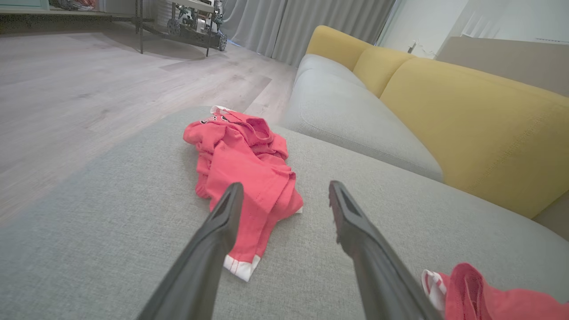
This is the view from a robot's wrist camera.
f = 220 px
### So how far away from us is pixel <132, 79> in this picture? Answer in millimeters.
Around 1268 mm

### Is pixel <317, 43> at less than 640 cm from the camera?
Yes

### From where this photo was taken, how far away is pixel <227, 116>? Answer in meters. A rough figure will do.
Around 0.34 m

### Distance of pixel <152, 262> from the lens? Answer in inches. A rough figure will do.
Around 7 in

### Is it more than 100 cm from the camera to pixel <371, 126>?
No

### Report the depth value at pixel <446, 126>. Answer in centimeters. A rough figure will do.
Around 84 cm

